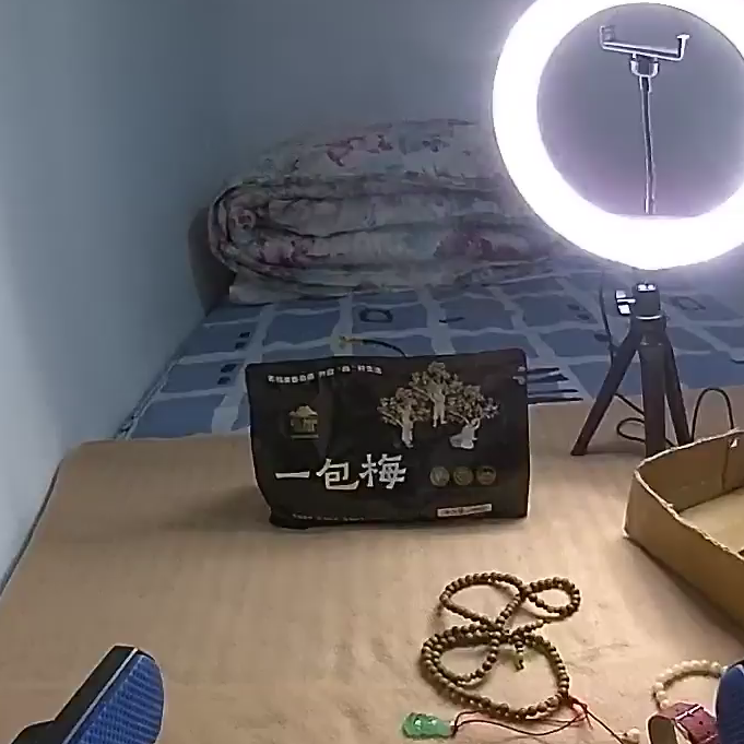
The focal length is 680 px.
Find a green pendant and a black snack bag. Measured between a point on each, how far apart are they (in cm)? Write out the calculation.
Green pendant: at (427, 725), depth: about 39.2 cm
Black snack bag: at (391, 452), depth: about 56.6 cm
Difference across the image: about 17.4 cm
Depth difference = 56.6 - 39.2 = 17.4 cm
Distance = sqrt(difference across the image^2 + depth difference^2) = sqrt(17.4^2 + 17.4^2) = 24.6 cm
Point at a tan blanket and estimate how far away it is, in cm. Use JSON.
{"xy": [235, 651], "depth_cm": 45.2}
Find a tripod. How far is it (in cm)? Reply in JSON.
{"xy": [651, 356], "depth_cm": 56.8}
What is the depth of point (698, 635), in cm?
44.3
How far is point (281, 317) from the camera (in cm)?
119.3
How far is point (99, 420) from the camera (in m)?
0.784
